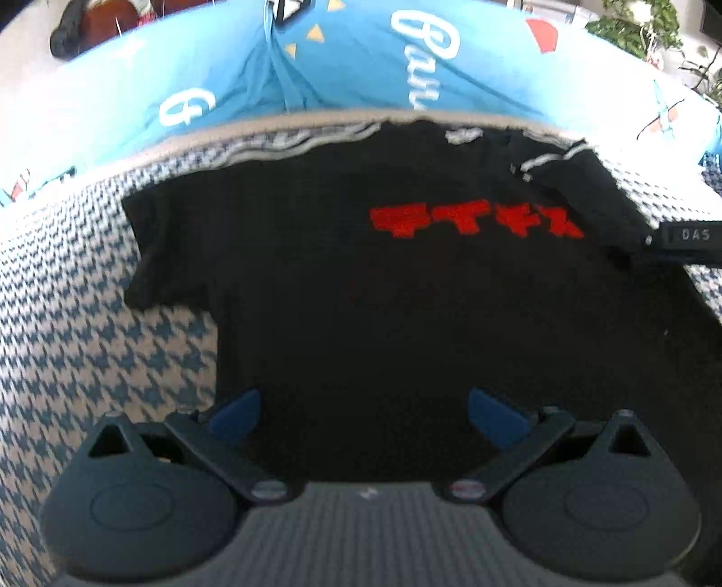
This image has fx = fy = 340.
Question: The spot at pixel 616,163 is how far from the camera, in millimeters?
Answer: Estimated at 331 mm.

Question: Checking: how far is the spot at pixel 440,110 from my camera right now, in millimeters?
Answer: Roughly 348 mm.

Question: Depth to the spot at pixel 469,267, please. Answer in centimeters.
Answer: Approximately 20.5 cm.

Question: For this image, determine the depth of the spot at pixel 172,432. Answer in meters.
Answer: Maybe 0.077 m.

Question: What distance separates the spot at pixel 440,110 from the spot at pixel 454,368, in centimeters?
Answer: 33.0 cm

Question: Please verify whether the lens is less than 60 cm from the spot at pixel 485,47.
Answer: Yes.

